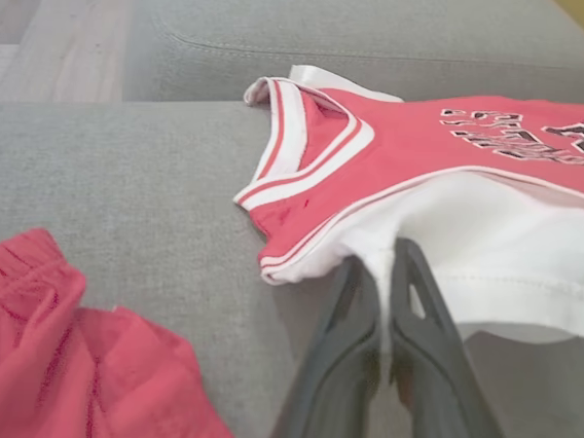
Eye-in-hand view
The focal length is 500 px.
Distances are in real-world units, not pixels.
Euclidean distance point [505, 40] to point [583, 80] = 4.6 inches.
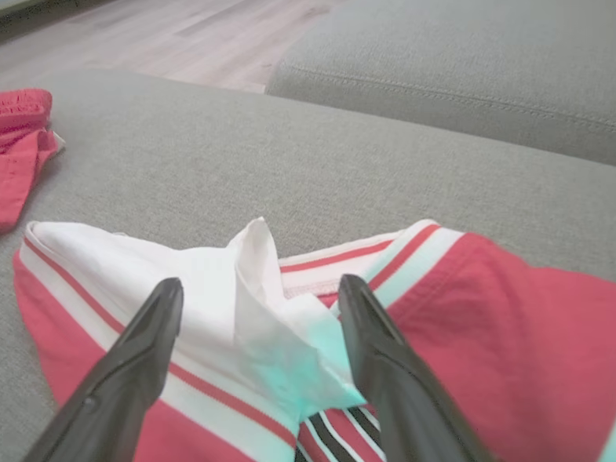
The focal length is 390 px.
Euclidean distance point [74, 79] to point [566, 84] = 21.1 inches.
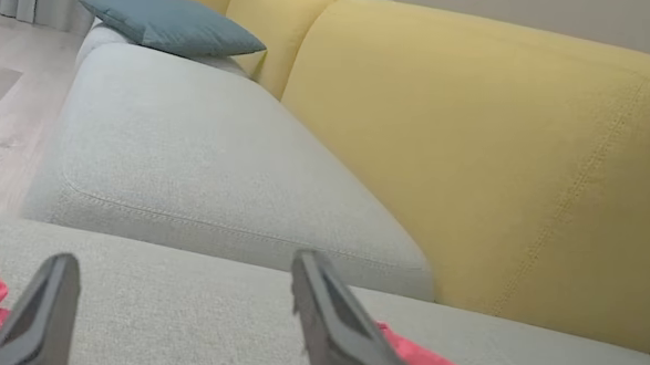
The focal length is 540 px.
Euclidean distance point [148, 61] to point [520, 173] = 35.1 inches.
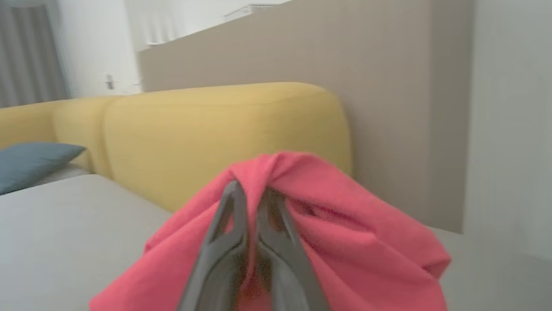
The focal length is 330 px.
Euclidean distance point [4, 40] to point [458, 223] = 145.2 inches.
